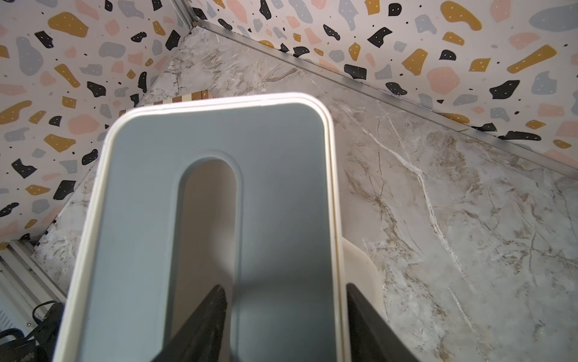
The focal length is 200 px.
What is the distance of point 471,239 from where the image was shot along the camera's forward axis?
37.1cm

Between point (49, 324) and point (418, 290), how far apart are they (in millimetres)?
705

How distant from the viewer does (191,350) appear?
6.2cm

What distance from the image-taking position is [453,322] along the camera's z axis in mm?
344

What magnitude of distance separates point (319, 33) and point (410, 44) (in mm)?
187

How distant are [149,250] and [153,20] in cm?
70.5

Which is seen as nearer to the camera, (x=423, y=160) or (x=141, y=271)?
(x=141, y=271)

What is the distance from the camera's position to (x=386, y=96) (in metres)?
0.47

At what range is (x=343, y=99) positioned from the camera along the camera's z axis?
18.73 inches

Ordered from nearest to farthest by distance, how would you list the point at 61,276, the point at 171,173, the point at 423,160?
the point at 171,173
the point at 423,160
the point at 61,276

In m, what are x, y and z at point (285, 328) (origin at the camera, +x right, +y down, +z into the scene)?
(0.001, 0.054, 0.079)

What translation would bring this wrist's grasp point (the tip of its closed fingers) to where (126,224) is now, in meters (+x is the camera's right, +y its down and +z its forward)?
(-0.077, -0.031, 0.003)

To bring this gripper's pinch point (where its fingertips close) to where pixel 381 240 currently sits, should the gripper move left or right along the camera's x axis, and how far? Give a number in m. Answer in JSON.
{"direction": "right", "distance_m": 0.187}

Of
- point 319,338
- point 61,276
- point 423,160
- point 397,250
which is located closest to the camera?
point 319,338

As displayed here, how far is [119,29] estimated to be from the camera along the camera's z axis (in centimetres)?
50.5

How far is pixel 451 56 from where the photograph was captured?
352 mm

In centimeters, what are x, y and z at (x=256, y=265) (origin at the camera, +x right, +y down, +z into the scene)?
(-1.2, 3.3, 8.5)

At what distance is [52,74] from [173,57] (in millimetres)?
262

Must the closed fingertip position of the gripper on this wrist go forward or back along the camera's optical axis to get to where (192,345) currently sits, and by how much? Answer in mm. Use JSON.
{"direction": "back", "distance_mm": 32}

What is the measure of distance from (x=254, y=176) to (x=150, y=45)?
2.311 ft

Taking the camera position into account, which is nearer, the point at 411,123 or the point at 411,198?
the point at 411,198

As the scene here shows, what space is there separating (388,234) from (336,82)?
1.128 ft

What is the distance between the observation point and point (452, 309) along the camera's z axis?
1.145 feet

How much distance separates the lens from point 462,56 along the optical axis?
341 millimetres

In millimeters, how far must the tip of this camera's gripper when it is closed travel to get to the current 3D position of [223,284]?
32

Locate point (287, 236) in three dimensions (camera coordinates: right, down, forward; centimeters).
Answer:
(0.1, 2.2, 8.6)

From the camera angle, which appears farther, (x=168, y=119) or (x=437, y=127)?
(x=437, y=127)
